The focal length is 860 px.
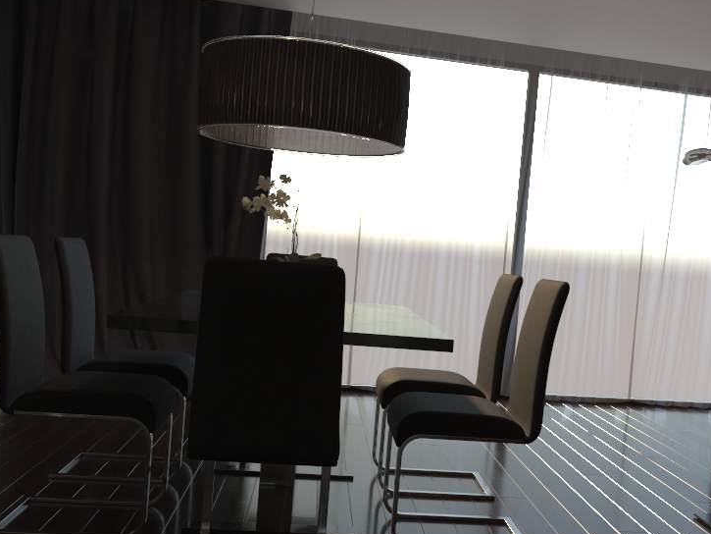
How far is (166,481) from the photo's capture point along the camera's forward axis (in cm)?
325

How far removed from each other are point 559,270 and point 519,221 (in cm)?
48

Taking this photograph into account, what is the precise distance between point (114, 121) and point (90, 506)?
10.5ft

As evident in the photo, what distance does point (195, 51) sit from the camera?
5.76 m

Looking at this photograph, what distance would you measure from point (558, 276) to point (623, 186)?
0.84 metres

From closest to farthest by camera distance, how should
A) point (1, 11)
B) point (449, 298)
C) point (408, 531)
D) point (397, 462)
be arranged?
point (397, 462) < point (408, 531) < point (1, 11) < point (449, 298)

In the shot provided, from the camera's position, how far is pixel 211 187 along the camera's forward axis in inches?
231

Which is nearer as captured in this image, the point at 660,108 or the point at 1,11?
the point at 1,11

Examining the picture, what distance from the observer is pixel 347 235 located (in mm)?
6156

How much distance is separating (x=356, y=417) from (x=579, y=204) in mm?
2473

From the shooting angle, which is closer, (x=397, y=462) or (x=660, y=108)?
(x=397, y=462)

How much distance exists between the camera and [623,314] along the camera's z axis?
6.49m

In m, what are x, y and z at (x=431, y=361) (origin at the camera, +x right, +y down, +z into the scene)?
(0.56, 0.70, 6.29)

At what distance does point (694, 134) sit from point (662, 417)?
87.2 inches

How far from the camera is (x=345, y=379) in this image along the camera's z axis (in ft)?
20.3

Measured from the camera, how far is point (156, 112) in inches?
229

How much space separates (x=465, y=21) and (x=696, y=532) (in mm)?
3398

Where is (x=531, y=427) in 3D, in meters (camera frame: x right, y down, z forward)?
(0.61, 0.56, 2.94)

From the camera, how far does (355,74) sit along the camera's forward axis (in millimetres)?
3062

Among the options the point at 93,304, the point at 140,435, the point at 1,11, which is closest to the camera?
the point at 93,304

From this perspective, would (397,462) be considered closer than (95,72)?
Yes

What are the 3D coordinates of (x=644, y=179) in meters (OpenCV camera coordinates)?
(2.21, -0.67, 6.45)

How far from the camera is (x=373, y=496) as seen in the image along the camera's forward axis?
357 cm
